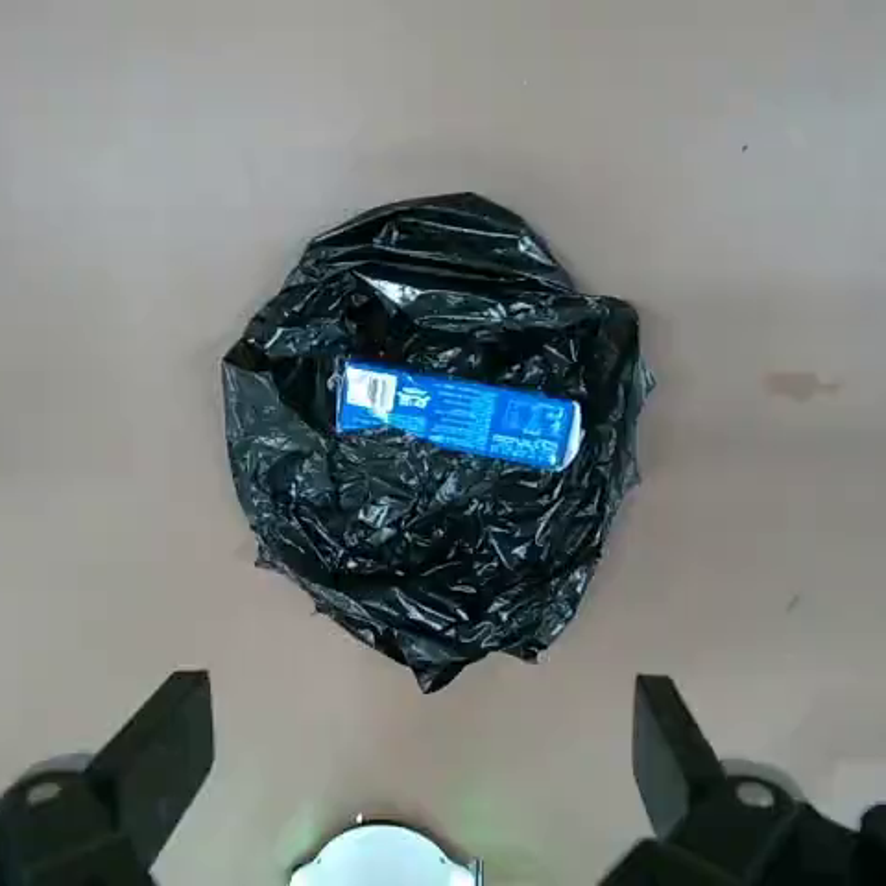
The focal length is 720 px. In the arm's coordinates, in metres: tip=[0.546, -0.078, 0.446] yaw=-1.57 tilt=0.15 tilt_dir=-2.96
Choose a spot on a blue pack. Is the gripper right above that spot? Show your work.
Blue pack: pixel (456, 412)
Where the gripper would land: (447, 381)
Offset right in the image ≈ 0.006 m
Offset up in the image ≈ -0.024 m
Image right, in the arm's axes = (cos(yaw), sin(yaw)) = (cos(-1.57), sin(-1.57)) = (0.001, -1.000)
Image up, in the arm's axes = (-sin(yaw), cos(yaw)) = (1.000, 0.001)
Move = offset right × image right + offset up × image up = 0.006 × (0.001, -1.000) + (-0.024) × (1.000, 0.001) = (-0.024, -0.006) m
Goal = tip + move = (0.546, -0.078) + (-0.024, -0.006) = (0.522, -0.084) m
Distance to move = √((-0.024)² + (-0.006)²) = 0.025 m
Lined up (within 0.02 m)? 0.025 ≥ 0.02, so no
